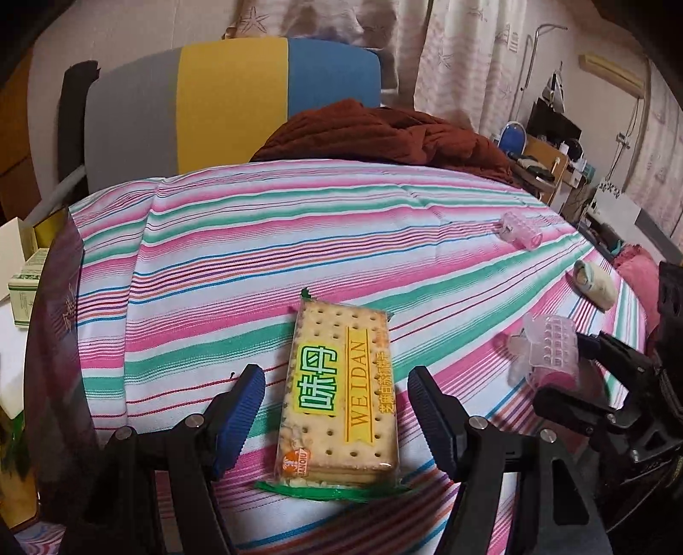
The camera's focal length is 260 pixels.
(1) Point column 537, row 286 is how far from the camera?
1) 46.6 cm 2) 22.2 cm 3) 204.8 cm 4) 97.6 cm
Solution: 2
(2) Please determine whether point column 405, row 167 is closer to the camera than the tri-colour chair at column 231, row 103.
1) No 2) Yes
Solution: 2
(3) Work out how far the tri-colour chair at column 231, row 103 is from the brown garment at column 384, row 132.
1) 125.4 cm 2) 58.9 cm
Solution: 2
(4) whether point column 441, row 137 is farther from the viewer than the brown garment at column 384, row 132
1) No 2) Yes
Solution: 2
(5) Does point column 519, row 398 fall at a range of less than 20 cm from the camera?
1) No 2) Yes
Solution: 2
